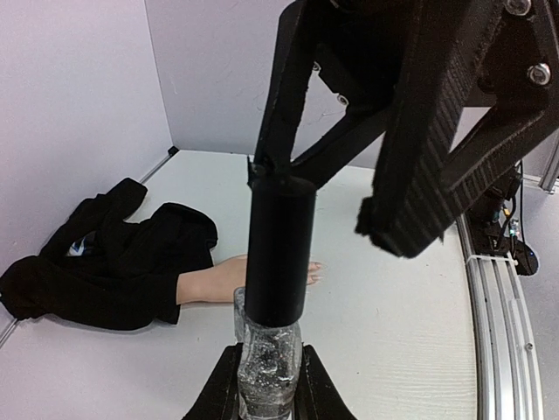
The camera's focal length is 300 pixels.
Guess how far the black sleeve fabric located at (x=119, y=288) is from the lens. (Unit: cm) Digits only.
38

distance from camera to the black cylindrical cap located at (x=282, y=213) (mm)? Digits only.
61

